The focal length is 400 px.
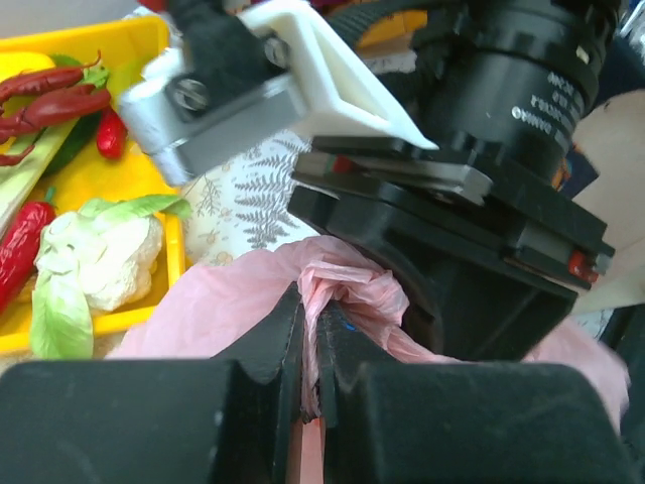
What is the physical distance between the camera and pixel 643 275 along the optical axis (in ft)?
1.115

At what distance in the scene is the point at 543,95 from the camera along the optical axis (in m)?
0.112

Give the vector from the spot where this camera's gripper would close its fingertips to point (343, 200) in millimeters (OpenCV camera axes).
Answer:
(9, -31, -38)

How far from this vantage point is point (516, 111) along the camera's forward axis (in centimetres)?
11.2

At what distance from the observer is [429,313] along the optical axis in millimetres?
121

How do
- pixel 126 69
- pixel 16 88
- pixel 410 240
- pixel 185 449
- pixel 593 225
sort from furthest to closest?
pixel 126 69, pixel 16 88, pixel 593 225, pixel 410 240, pixel 185 449

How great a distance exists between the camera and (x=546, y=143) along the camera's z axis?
0.115m

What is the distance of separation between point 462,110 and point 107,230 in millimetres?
286

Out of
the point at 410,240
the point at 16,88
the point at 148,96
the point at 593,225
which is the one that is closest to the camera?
the point at 148,96

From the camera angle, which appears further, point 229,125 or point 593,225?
point 593,225

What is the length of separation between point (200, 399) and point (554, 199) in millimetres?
112

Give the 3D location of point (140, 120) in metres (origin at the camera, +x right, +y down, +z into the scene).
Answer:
(-0.034, -0.024, 0.077)

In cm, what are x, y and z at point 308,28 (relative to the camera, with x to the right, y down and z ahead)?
(-0.1, -4.6, 8.4)

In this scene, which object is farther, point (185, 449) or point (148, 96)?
point (148, 96)

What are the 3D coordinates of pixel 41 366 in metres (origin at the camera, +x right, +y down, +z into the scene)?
(-0.024, 0.010, 0.034)

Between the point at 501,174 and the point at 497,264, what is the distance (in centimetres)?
2.9

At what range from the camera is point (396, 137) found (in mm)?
97

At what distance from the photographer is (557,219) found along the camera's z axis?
0.112 m

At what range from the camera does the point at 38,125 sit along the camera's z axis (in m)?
0.381

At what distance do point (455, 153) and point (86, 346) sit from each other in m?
0.314

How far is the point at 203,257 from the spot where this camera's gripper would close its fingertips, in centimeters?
27.0

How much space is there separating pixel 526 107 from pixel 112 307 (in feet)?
1.001

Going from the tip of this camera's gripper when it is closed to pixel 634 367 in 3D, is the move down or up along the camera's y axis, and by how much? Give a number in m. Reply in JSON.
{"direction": "down", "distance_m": 0.087}

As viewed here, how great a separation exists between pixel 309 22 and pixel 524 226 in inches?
3.08

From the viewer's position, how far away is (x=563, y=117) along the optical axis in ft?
0.379

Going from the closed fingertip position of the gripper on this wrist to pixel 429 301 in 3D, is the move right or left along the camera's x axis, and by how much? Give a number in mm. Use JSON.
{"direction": "right", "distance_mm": 35}
